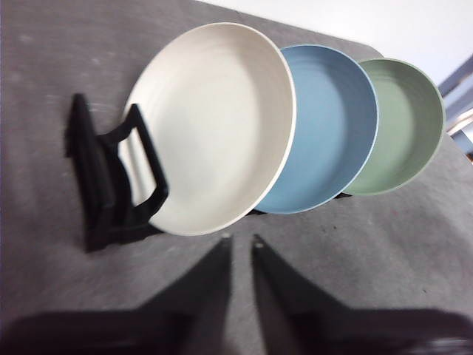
| left or right from the fingertips to the light blue plate located at (332, 126) | right |
| the sage green plate located at (403, 118) side relative to gripper (left/right) | right |
| lateral correction for the yellow plate located at (214, 133) (centimetres; count right as positive) | -2.8 |
| fingertip plane to the black plate rack located at (96, 185) (centimetres) | 12.9 |
| end effector lateral offset to the black plate rack located at (96, 185) (centimetres; use signs: + is right) | -11.3 |
| the light blue plate located at (332, 126) offset from the jaw tips along pointing direction (centimetres) | 25.8 |
| range to the yellow plate located at (214, 133) (centimetres) | 33.7 |
| the sage green plate located at (403, 118) depth along approach from the fingertips (centimetres) | 35.6 |
